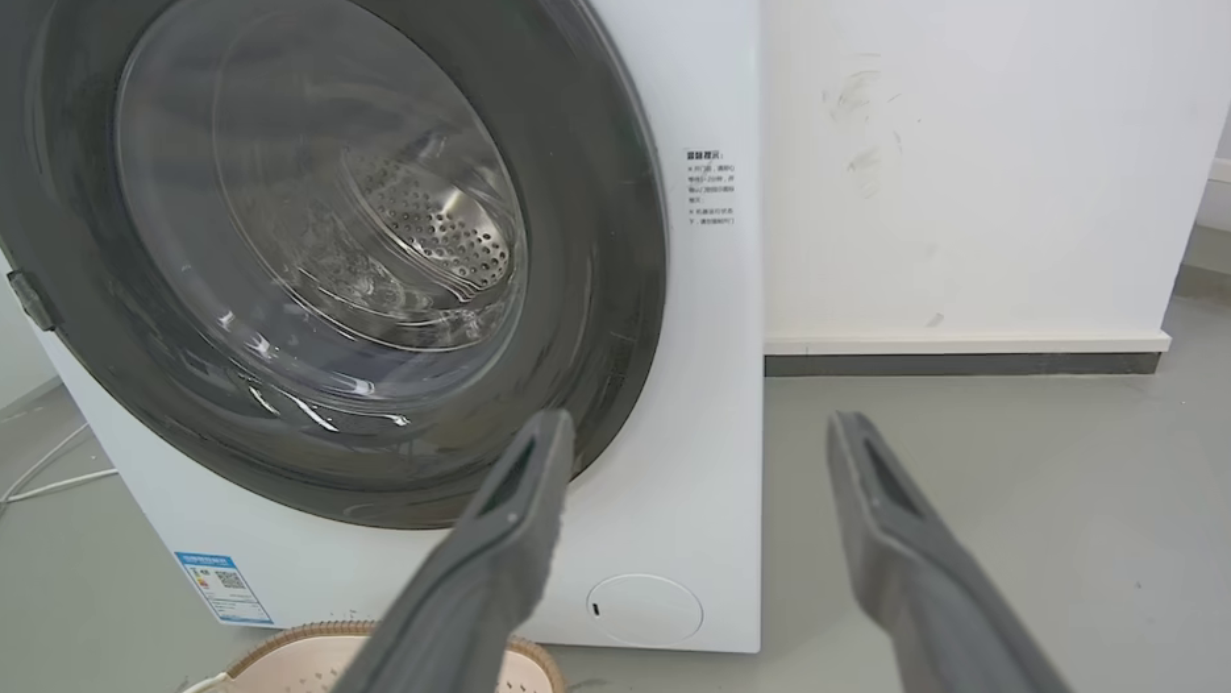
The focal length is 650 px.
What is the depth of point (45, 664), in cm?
74.2
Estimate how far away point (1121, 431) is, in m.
0.970
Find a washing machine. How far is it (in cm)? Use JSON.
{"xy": [349, 157], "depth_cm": 47.6}
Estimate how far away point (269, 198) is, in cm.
50.3
